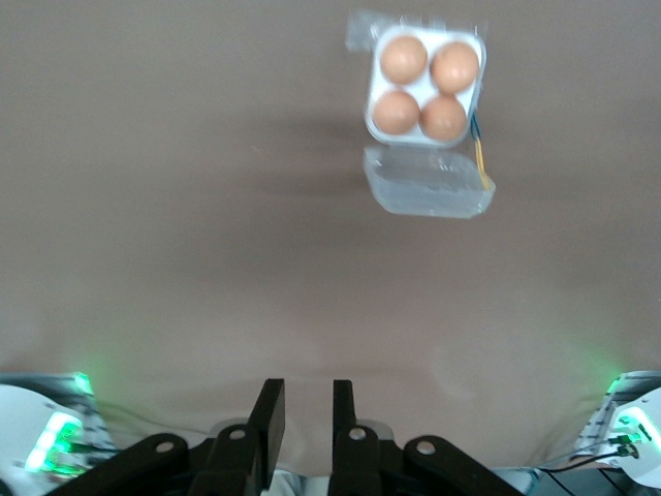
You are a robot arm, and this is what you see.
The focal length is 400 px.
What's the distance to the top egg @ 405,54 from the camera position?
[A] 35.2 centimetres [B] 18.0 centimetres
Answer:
A
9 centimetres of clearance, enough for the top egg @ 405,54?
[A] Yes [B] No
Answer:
A
